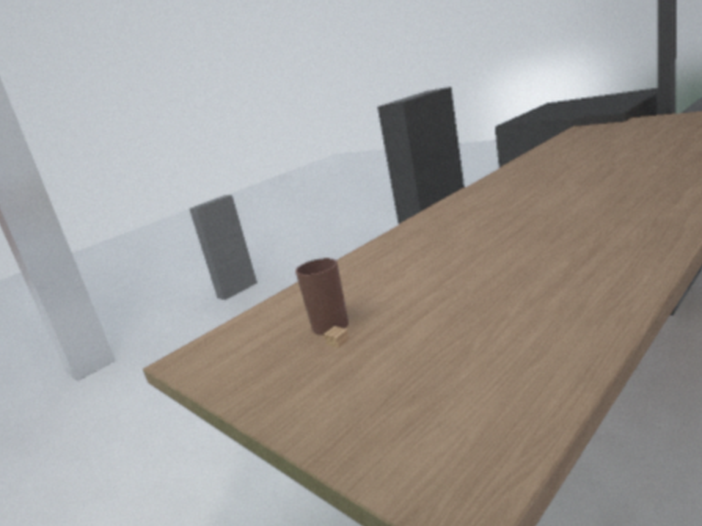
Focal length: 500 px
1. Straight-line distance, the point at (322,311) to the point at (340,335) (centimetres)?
5
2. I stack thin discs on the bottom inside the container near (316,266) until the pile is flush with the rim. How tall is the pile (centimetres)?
10
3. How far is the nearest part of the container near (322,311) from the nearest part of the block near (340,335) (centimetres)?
1
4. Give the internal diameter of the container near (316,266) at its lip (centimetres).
6
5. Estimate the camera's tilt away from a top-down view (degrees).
70
